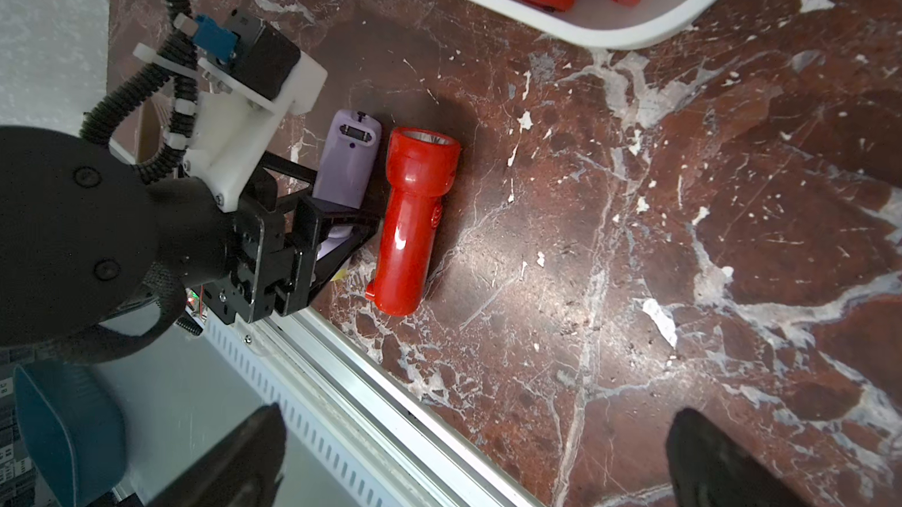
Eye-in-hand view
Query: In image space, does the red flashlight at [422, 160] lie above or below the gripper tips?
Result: above
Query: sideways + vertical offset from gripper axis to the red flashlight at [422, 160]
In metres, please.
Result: 0.032 m left, 0.003 m up
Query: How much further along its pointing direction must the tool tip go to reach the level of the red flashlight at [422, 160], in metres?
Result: 0.159 m
